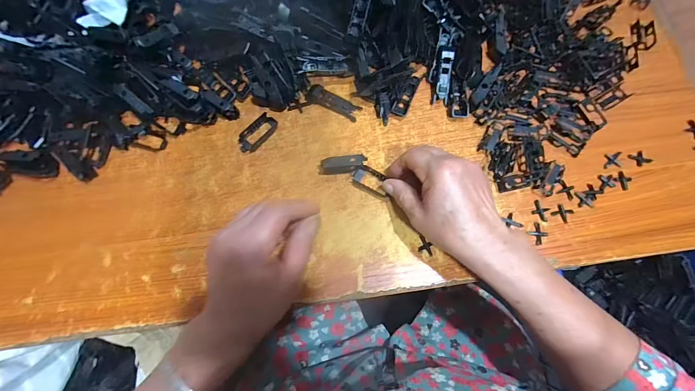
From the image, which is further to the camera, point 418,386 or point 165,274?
point 165,274

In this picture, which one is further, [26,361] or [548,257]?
[26,361]

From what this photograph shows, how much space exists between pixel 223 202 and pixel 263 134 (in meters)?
0.09

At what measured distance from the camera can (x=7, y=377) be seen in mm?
404

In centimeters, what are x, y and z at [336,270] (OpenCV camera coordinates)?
(-1.1, 7.6, 31.6)

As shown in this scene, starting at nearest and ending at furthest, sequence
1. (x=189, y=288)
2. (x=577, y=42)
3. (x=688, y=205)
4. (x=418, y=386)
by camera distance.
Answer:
(x=418, y=386), (x=189, y=288), (x=688, y=205), (x=577, y=42)

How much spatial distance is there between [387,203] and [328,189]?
0.217 feet

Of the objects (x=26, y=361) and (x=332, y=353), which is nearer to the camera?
(x=332, y=353)

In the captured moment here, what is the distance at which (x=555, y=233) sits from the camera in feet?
1.08

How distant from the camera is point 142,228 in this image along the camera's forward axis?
32.7 centimetres

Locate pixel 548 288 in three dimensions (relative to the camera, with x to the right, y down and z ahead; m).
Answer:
(0.161, 0.074, 0.248)

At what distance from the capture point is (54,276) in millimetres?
313

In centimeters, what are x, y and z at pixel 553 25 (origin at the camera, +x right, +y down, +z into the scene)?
(25.5, -21.0, 38.1)

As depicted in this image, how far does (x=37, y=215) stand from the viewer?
0.33 m

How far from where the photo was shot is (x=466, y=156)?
357 mm

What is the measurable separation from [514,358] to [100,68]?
1.902 feet

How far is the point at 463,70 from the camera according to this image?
369 millimetres

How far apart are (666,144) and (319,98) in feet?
1.34

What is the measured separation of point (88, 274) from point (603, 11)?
686 mm

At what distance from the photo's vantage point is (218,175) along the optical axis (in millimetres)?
346

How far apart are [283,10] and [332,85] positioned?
3.92 inches

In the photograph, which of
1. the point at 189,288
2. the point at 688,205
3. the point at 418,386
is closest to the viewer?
the point at 418,386

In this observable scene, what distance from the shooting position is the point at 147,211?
332mm
